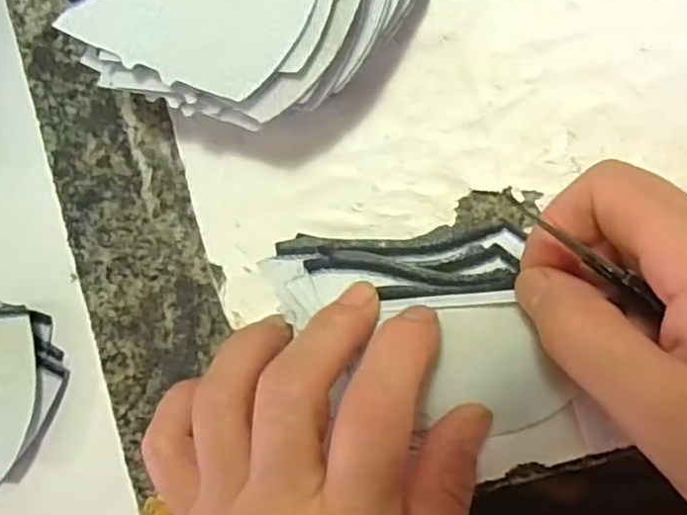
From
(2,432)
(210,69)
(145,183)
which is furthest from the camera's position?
(2,432)

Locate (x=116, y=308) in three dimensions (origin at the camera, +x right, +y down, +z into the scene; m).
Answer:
(-0.090, 0.019, 0.264)

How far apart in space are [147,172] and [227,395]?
10.0 cm

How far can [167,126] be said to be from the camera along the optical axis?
0.254 m

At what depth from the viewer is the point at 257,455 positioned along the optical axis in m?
0.204

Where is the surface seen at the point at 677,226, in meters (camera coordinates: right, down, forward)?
(0.088, -0.008, 0.165)

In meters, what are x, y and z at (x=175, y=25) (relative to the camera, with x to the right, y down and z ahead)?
(-0.053, -0.074, 0.199)

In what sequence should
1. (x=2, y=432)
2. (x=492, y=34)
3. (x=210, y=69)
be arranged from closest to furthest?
(x=210, y=69)
(x=492, y=34)
(x=2, y=432)

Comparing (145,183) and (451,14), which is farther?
(145,183)

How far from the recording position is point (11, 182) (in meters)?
0.322

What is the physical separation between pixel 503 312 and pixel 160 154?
0.145m

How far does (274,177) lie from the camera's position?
0.251 metres

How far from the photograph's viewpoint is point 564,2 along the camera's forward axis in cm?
22.6

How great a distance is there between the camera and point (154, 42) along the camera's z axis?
0.201 m

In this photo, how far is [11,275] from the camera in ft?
1.106

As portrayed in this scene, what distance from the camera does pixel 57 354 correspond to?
0.984ft

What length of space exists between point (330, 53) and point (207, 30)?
39 mm

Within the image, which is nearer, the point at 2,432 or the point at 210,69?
the point at 210,69

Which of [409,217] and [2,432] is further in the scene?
[2,432]

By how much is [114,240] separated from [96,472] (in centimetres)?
11.1

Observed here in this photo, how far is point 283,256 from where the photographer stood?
0.244 m

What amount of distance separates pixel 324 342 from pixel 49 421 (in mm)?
164

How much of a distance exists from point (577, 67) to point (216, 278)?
159 mm
